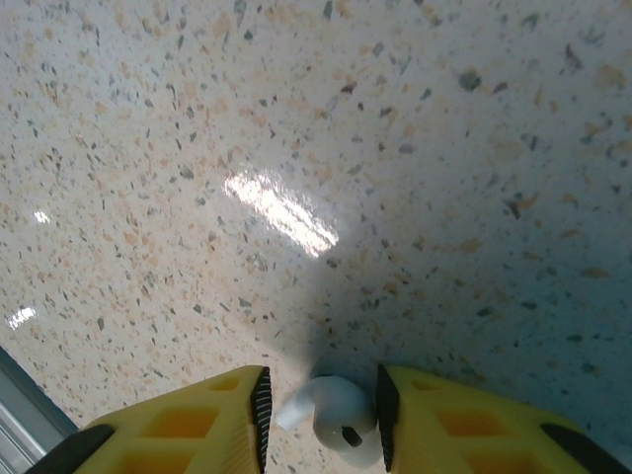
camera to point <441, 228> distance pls 3.1 inches.
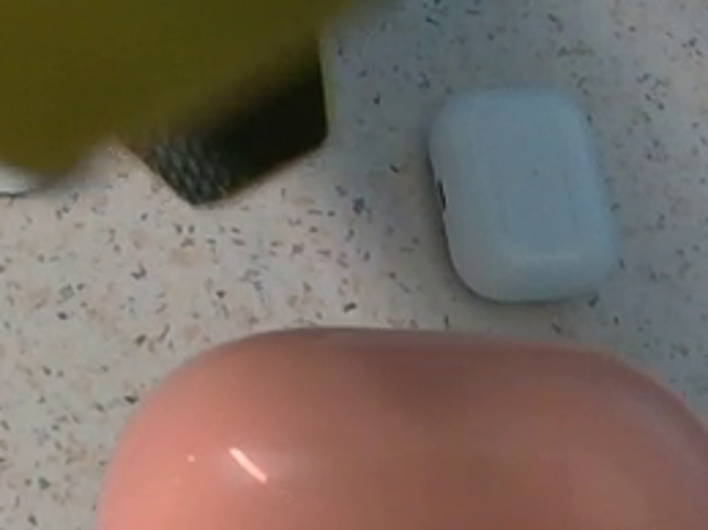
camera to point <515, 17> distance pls 13.0 inches.
